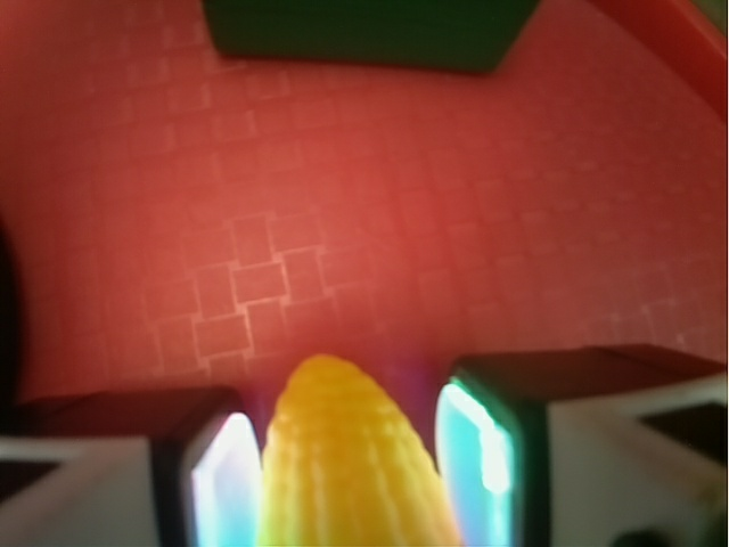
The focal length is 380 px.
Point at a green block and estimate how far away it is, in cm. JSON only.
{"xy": [365, 29], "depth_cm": 7.0}
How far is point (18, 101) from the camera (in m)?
0.07
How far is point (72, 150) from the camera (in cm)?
7.2
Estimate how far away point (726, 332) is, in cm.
8.1
